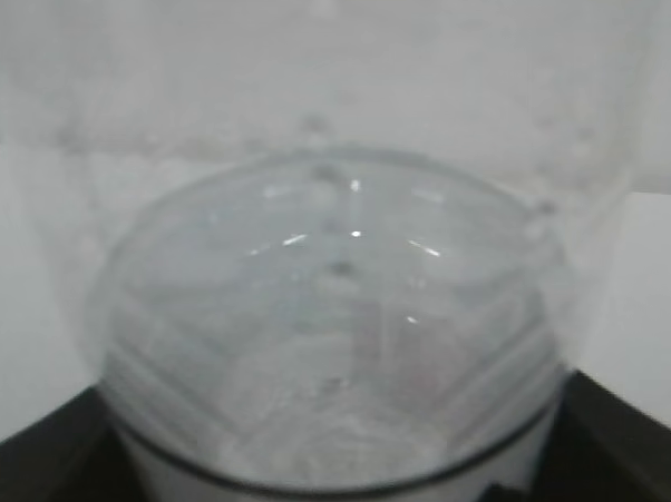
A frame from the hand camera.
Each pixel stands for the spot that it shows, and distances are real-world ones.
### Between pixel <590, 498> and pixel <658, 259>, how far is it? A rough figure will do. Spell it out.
Two hundred seventeen millimetres.

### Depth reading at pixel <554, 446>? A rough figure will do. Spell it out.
Eighty-five millimetres.

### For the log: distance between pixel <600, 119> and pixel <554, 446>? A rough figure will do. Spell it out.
Two hundred sixty-eight millimetres.

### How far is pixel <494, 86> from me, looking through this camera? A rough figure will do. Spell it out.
Three hundred two millimetres.

